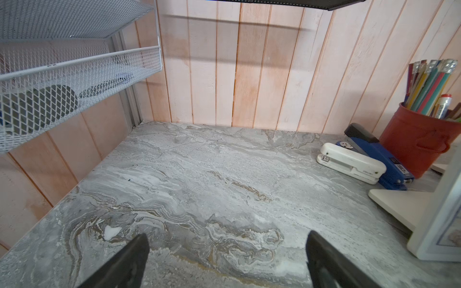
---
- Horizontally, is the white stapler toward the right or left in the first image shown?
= right
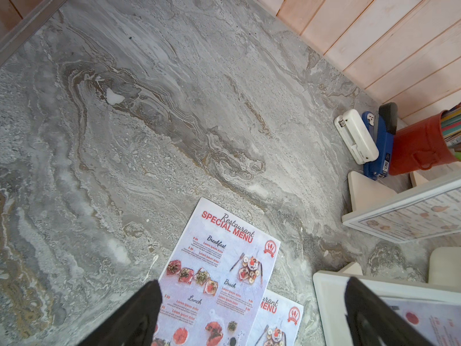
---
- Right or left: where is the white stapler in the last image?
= right
